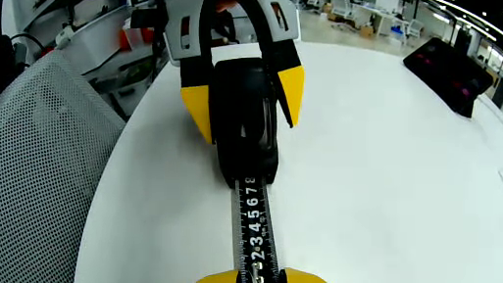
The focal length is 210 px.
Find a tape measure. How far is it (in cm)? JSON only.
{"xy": [255, 259], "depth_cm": 12.0}
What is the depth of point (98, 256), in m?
0.12
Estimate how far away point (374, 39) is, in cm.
270.3
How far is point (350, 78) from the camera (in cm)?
31.4
